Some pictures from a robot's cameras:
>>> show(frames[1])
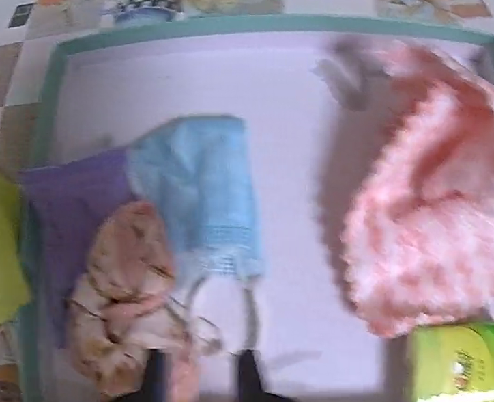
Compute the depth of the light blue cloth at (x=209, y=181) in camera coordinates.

Around 22 cm.

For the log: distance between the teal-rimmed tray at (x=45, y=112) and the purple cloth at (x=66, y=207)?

approx 7 cm

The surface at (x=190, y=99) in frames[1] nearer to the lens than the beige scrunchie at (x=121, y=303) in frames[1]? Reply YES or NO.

NO

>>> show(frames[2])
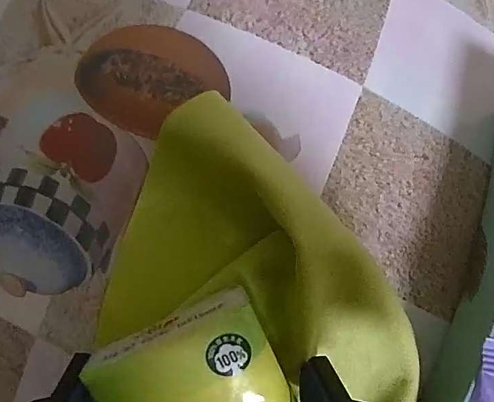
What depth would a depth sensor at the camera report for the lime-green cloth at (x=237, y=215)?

I'd estimate 13 cm.

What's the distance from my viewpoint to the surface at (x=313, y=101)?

14 cm or so.

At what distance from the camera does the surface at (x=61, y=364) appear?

Somewhere near 12 cm.

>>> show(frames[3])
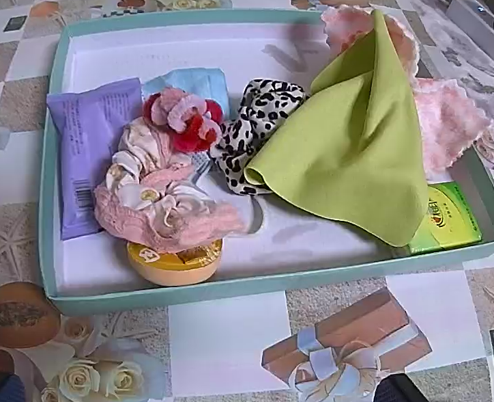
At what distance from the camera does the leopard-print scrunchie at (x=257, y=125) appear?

Its depth is about 24 cm.

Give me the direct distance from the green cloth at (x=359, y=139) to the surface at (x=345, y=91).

My estimate is 3 cm.

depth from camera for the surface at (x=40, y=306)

Maybe 21 cm.

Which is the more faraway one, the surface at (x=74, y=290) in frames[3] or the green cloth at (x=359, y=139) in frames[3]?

The green cloth at (x=359, y=139) in frames[3], by depth.

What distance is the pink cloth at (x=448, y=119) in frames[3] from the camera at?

About 30 cm from the camera.

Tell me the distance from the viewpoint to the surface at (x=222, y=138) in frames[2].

Roughly 12 cm.

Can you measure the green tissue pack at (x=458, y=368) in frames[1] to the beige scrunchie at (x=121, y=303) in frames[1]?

17 cm or so.

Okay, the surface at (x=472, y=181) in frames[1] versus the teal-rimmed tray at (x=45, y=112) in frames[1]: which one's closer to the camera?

The surface at (x=472, y=181) in frames[1] sits closer.

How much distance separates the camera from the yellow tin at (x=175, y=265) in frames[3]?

Roughly 20 cm from the viewpoint.

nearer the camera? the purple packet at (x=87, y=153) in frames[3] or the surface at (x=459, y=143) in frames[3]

The purple packet at (x=87, y=153) in frames[3] is nearer.

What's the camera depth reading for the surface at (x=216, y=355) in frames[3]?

21 cm or so.

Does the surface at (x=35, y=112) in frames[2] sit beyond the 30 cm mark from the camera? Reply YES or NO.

NO

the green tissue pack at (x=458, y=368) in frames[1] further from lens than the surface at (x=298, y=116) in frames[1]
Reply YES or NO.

NO

